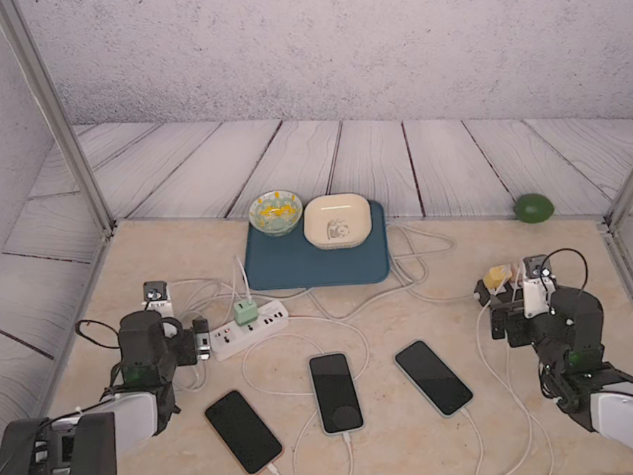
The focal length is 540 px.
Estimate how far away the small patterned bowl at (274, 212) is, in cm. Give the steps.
Real size ≈ 11.9 cm
Edge pixels: (246, 212), (301, 212)
Size in the image = 301 - 246 = 55 px
Depth = focal length * real size / size in the image = 540 * 11.9 / 55 = 116.8 cm
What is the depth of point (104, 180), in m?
1.183
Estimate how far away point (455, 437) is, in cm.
90.6
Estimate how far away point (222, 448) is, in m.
0.893
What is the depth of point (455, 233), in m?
1.218
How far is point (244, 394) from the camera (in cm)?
96.0
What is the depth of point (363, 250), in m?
1.132
